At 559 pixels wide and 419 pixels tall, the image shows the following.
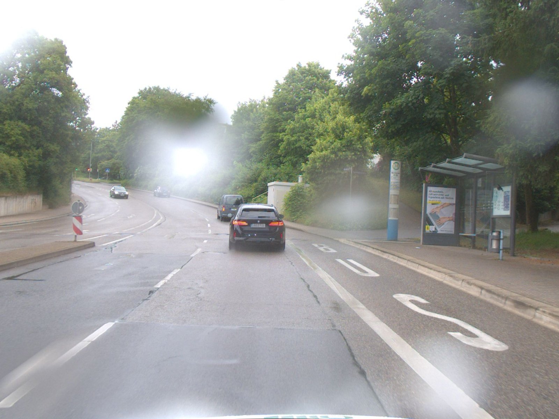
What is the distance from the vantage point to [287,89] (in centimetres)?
6401

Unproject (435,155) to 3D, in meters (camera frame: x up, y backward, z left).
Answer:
(2.12, -23.00, -6.38)

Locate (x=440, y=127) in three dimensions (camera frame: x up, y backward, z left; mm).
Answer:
(3287, -23688, -6768)

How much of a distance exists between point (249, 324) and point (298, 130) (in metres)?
50.8

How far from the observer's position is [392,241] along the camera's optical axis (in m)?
23.8

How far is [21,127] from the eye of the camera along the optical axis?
39.4m

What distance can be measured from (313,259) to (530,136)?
22.5 feet

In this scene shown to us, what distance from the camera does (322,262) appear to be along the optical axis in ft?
51.5

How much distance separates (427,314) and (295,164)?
50.7 m

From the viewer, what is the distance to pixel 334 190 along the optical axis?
37.0 meters

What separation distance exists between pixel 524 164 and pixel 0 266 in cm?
1348

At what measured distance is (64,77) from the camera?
41221 mm

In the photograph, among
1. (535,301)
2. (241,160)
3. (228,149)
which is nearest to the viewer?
(535,301)

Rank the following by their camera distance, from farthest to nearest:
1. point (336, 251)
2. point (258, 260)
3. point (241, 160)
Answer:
point (241, 160) → point (336, 251) → point (258, 260)

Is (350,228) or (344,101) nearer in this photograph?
(344,101)

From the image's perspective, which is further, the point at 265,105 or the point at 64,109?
the point at 265,105

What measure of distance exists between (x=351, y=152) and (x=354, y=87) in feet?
37.2

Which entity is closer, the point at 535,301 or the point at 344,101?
the point at 535,301

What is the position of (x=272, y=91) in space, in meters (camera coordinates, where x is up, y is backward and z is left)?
(13.46, -67.23, 0.83)

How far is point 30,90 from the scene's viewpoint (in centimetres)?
3913

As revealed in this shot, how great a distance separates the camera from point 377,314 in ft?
27.5

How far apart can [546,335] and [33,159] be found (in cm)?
3953

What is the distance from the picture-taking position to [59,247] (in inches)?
664
